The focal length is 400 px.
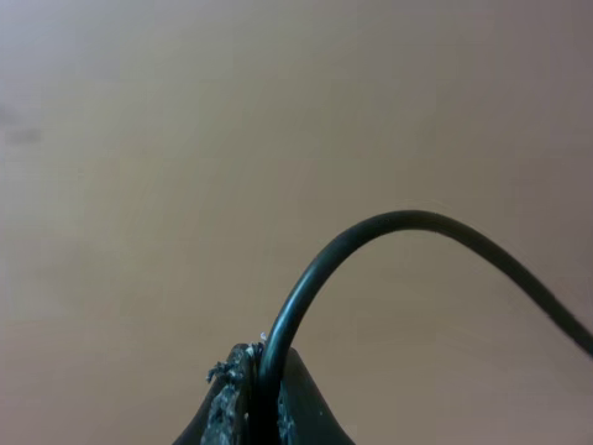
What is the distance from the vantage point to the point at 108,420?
48.1 cm

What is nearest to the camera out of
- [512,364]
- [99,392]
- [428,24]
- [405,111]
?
[428,24]

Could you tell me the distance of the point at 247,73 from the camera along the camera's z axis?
23.3 cm

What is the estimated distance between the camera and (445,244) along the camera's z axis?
0.267 m

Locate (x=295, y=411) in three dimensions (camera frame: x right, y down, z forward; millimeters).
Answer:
(0, 30, 64)

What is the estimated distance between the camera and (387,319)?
0.313 meters

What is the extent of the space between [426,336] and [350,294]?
69mm

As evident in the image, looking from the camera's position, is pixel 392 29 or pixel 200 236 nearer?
pixel 392 29

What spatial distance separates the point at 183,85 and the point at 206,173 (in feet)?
0.195

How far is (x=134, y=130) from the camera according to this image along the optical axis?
0.877ft

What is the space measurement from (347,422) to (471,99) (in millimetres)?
321

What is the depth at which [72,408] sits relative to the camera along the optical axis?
484 millimetres

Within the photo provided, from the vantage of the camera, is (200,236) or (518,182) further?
(200,236)

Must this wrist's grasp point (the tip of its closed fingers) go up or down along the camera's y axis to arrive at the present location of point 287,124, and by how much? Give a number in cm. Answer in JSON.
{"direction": "up", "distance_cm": 9.4}

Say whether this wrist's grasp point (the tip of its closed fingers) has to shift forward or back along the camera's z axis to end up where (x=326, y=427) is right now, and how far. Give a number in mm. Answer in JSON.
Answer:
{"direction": "back", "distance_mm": 35}

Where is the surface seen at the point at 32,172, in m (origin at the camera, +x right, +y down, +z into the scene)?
(-0.209, -0.040, 0.305)

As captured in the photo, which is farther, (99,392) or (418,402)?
(99,392)

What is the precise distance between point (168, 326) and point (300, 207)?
0.193m

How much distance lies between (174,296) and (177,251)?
5.2cm

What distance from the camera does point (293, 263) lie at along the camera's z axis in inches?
11.88

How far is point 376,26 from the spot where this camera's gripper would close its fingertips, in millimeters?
184

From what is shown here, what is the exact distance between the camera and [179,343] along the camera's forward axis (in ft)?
1.256

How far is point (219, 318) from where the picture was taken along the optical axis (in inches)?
13.87

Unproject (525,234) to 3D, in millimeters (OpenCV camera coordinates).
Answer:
(140, 7, 252)

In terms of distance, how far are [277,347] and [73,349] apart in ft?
1.425

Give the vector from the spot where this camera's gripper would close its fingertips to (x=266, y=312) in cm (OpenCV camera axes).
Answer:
(-2.0, 4.0, 24.1)

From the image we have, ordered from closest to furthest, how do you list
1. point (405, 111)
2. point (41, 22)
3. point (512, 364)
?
1. point (405, 111)
2. point (41, 22)
3. point (512, 364)
